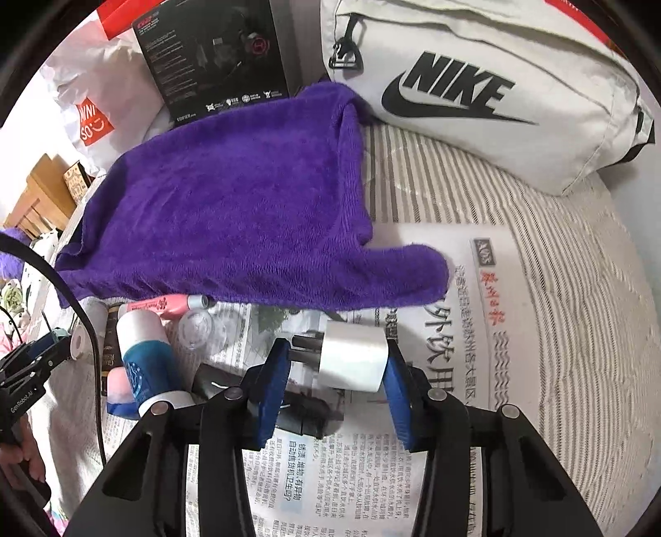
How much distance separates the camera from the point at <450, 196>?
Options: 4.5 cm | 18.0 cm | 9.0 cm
18.0 cm

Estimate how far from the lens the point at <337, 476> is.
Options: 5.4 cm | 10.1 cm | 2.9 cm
10.1 cm

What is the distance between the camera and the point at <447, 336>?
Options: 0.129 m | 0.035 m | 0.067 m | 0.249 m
0.129 m

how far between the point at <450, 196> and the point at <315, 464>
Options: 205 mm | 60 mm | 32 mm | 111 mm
205 mm

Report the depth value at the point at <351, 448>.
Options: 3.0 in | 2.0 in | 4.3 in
4.3 in

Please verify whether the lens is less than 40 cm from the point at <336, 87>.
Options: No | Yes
Yes

